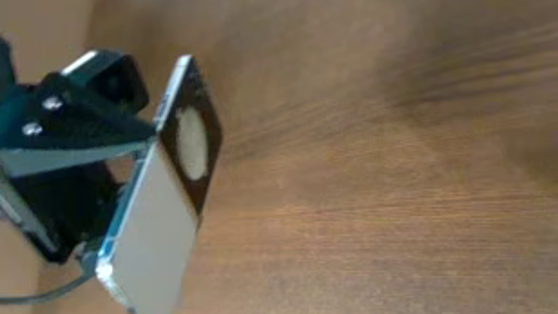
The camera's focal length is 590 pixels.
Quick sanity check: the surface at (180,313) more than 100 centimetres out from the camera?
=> no
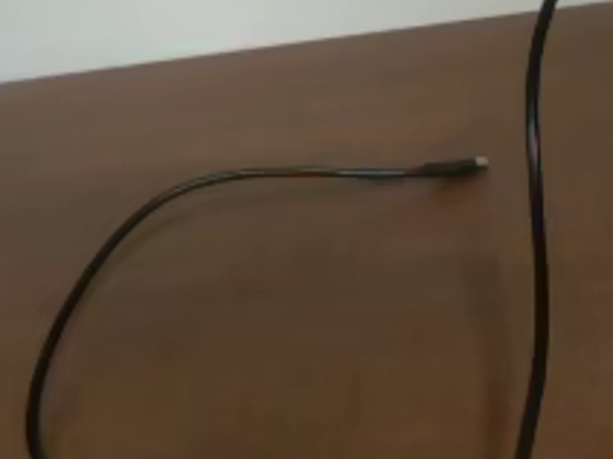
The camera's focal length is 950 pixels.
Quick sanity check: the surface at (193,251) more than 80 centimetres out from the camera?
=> no
